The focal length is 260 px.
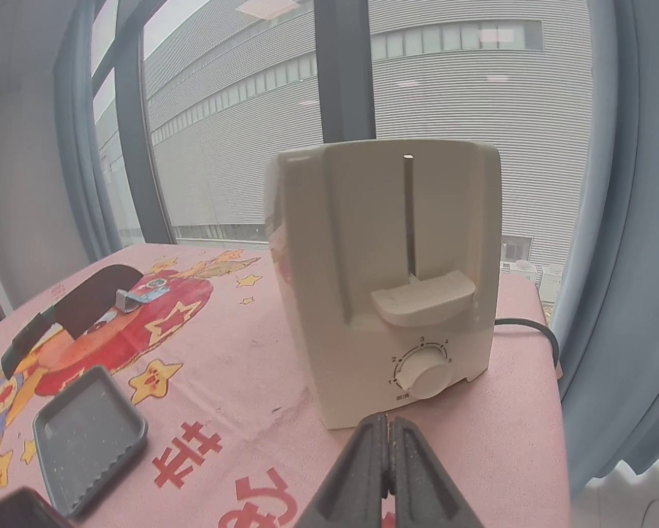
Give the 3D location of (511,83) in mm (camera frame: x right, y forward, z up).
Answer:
(371, 425, 412)

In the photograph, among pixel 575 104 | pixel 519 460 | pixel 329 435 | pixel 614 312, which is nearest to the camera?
pixel 519 460

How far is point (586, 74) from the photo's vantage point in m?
0.321

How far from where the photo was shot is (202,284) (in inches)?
16.95

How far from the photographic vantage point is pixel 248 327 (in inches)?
11.34

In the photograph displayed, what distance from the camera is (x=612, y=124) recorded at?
8.95 inches

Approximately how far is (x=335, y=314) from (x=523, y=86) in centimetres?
64.7

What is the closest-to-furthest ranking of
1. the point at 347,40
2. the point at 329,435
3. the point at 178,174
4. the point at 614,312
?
the point at 329,435
the point at 614,312
the point at 347,40
the point at 178,174

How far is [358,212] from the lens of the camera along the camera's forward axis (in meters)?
0.109

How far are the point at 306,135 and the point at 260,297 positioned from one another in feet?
2.126

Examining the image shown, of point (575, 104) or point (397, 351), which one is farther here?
point (575, 104)

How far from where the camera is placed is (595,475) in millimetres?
314

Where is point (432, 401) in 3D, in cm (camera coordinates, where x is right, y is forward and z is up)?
(6.7, 15.7, -9.5)

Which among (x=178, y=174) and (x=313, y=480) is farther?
(x=178, y=174)

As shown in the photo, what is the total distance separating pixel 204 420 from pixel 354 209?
189 millimetres

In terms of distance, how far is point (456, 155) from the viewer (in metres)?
0.110

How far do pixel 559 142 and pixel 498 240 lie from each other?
55.3 cm

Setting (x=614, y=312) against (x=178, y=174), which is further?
(x=178, y=174)

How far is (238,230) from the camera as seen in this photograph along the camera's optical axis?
119.5 centimetres

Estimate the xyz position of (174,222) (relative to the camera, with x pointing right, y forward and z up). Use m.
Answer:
(-0.958, 1.555, 0.260)

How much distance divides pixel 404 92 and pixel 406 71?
52 millimetres

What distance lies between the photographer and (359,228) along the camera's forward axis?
110 millimetres

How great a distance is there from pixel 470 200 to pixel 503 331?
6.09 inches
